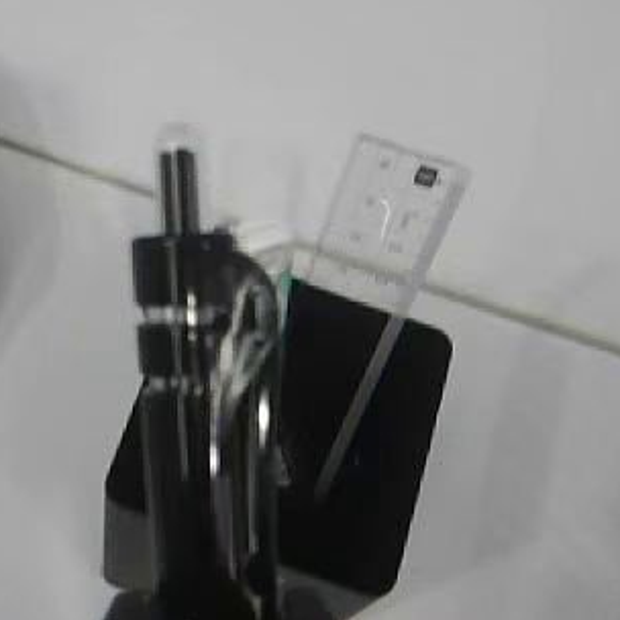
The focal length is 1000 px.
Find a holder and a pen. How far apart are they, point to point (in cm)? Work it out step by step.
Holder: pixel (380, 439), depth: about 26.2 cm
Pen: pixel (198, 410), depth: about 10.4 cm
Gap across the image: about 4.5 cm
Depth gap = 26.2 - 10.4 = 15.8 cm
Distance = sqrt(gap across the image^2 + depth gap^2) = sqrt(4.5^2 + 15.8^2) = 16.4 cm
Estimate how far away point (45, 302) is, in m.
0.37
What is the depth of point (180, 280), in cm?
10.3
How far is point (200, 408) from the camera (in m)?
0.10
